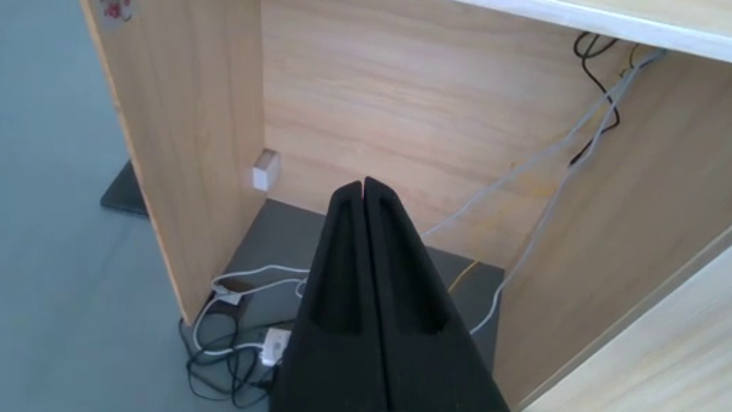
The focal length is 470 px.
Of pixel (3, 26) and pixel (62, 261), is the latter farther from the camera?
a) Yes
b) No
b

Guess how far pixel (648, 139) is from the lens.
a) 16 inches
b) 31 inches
b

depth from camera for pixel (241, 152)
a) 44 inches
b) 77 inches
a

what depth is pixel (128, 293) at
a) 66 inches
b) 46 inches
b

